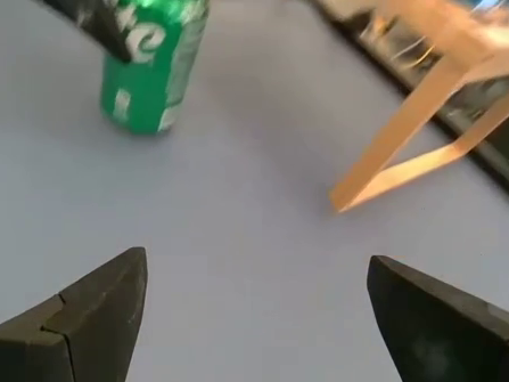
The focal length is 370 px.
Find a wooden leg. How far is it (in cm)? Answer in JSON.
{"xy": [442, 81], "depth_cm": 23.4}
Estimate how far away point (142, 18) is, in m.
0.236
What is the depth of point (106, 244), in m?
0.250
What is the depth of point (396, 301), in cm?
9.2
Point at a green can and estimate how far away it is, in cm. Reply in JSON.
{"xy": [161, 23], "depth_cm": 23.7}
